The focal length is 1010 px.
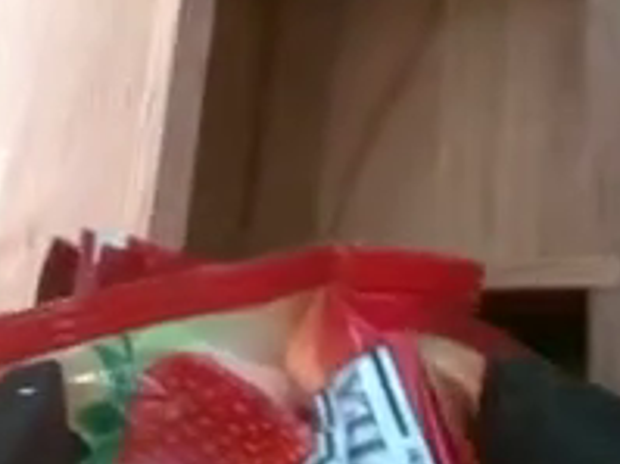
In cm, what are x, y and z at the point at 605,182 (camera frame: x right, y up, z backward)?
(3.6, 0.6, -13.1)

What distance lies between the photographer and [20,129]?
0.873ft

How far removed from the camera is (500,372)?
4.09 inches

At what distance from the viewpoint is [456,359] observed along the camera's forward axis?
4.17 inches

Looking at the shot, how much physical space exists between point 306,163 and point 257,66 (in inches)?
0.87

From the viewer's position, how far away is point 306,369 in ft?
0.332

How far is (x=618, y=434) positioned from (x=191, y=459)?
1.51 inches

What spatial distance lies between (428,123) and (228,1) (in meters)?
0.044

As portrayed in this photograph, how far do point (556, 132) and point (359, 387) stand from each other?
0.094 metres

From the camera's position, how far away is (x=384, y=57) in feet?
0.651

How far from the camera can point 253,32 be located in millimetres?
185

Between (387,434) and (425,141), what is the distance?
3.95 inches

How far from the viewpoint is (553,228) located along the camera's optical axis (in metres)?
0.176

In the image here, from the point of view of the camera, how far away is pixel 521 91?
0.184 metres

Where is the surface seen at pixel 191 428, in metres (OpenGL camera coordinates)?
(-0.012, -0.019, -0.099)

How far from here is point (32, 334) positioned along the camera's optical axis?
0.337ft

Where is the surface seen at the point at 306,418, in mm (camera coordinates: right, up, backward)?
(-1, -18, -99)
